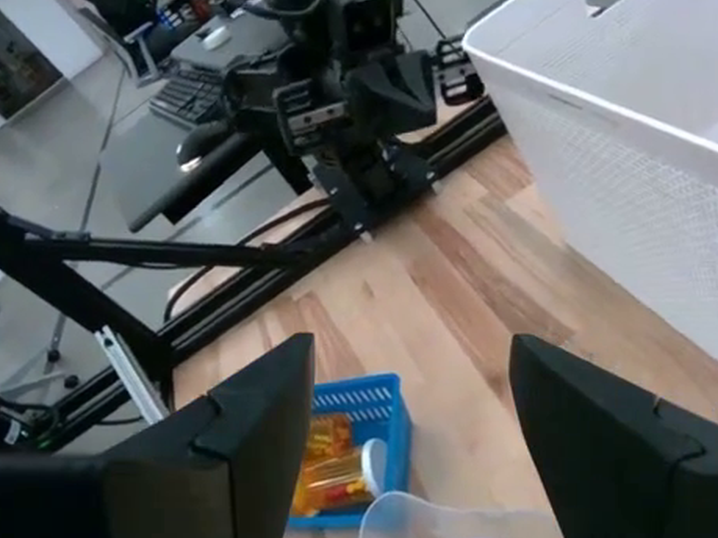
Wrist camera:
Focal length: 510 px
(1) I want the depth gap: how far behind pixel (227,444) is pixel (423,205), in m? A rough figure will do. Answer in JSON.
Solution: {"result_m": 0.56}
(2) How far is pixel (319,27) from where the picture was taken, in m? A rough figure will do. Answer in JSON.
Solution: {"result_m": 0.44}
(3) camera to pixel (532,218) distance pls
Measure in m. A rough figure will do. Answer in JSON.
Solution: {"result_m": 0.52}
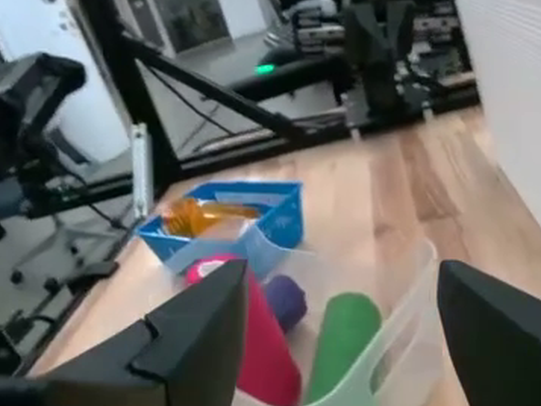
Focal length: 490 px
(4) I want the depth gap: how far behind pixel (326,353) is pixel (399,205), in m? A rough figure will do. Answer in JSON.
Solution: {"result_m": 0.22}
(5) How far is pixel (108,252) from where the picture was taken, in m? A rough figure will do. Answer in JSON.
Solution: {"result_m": 0.63}
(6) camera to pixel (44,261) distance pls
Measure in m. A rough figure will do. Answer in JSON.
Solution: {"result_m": 3.00}
